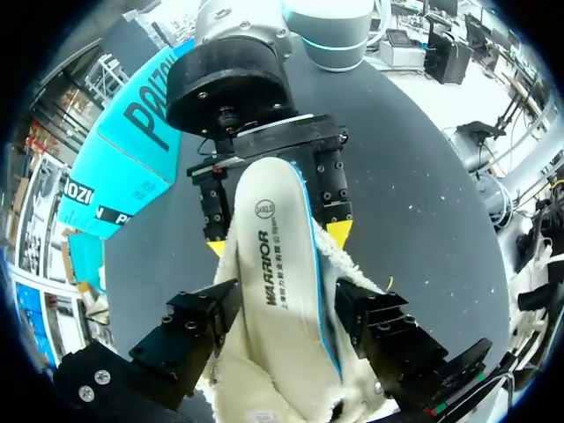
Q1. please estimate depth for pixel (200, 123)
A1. The camera is 0.097m from pixel (200, 123).

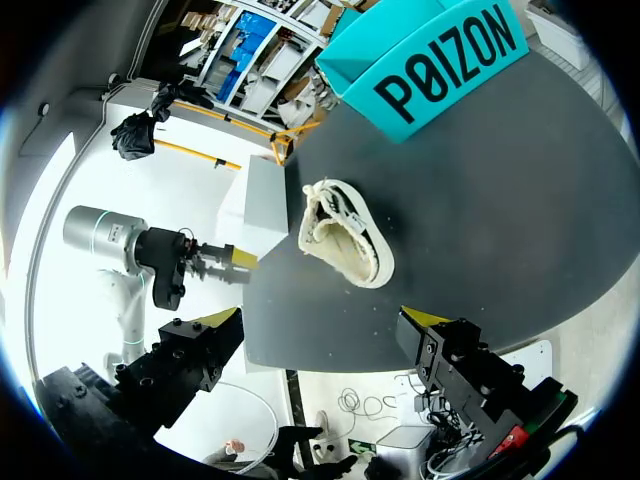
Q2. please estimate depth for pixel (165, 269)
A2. The camera is 0.229m from pixel (165, 269).

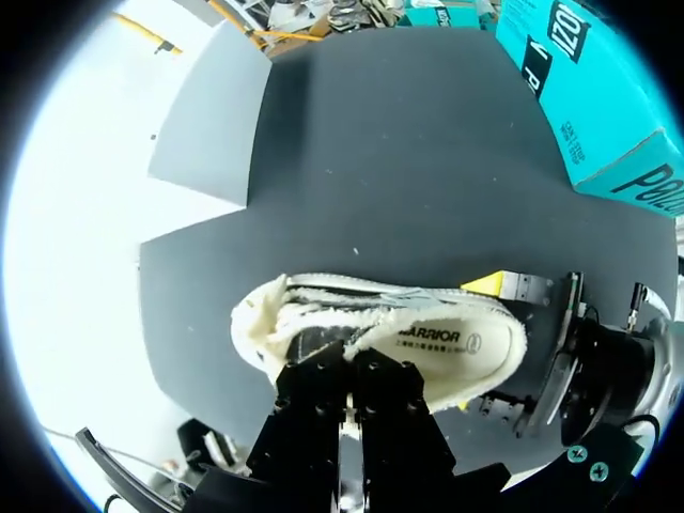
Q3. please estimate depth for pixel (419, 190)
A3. The camera is 0.196m from pixel (419, 190).

